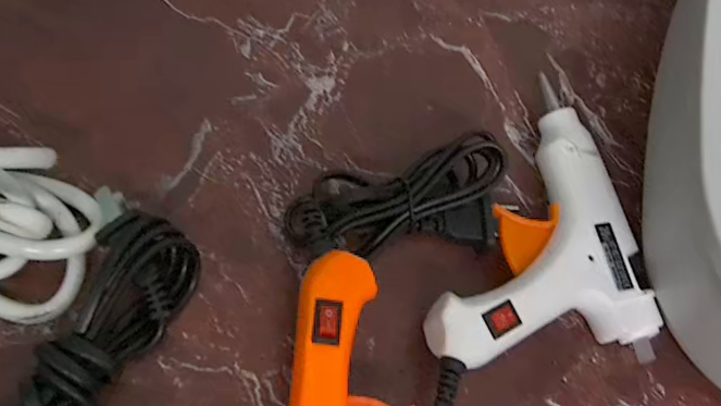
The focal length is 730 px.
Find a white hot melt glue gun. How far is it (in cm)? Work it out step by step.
Pixel: (575, 262)
Edge pixels: (498, 222), (656, 300)
Size in the image = sqrt((656 - 498)^2 + (300 - 222)^2) = 176 px
Actual size: about 7.5 cm
Distance = focal length * actual size / size in the image = 730 * 7.5 / 176 = 31.1 cm
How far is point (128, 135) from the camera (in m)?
0.328
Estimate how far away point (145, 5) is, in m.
0.359
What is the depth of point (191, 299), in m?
0.304
